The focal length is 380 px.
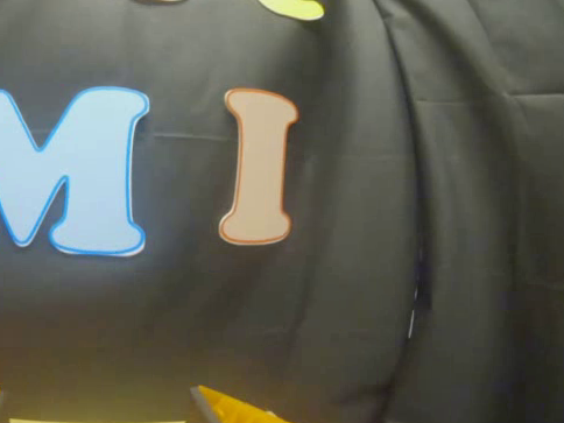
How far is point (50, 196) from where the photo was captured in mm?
361

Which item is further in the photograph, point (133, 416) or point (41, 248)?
point (133, 416)

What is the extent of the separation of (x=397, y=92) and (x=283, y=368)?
484mm

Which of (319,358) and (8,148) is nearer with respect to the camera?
(8,148)

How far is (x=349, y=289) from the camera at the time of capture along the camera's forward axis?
55.8cm

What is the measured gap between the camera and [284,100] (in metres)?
0.461

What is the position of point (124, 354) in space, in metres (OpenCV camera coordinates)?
(-0.193, 0.217, 0.425)

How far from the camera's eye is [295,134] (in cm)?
48.0

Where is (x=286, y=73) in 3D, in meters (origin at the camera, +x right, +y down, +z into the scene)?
(0.021, -0.195, 0.456)

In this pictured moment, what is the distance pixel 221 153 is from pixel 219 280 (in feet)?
0.596

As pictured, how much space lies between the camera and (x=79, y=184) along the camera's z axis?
0.375m

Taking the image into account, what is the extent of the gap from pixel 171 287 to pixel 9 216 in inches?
8.88

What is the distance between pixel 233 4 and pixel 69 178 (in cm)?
32.4

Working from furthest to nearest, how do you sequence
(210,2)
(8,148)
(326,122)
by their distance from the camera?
(326,122), (210,2), (8,148)

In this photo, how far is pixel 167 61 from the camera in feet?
1.238

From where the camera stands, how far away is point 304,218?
1.685 ft

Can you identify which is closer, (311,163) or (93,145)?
(93,145)

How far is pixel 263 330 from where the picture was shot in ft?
1.675

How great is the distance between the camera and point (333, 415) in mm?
556

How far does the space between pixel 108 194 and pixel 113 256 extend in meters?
0.087

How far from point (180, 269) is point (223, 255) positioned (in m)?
0.059

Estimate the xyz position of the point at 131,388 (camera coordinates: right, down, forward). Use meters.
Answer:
(-0.187, 0.283, 0.435)

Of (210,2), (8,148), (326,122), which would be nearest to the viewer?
(8,148)
